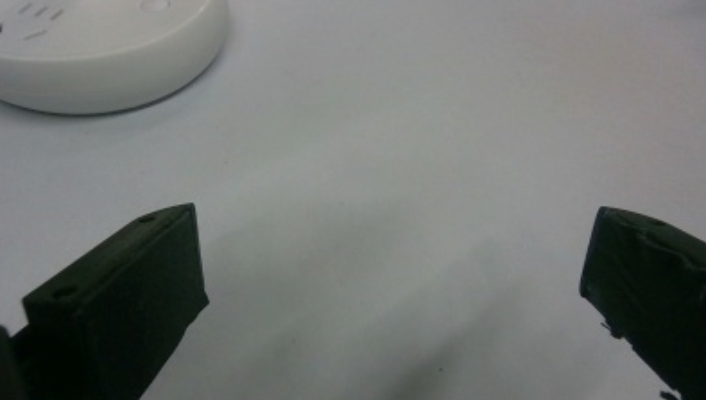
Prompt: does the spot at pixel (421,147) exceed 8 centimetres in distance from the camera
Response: Yep

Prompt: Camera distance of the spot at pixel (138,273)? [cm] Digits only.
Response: 6.8

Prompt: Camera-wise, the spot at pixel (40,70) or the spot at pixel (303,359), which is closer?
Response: spot at pixel (303,359)

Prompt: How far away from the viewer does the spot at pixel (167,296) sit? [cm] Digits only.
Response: 7.5

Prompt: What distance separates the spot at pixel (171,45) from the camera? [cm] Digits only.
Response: 16.3

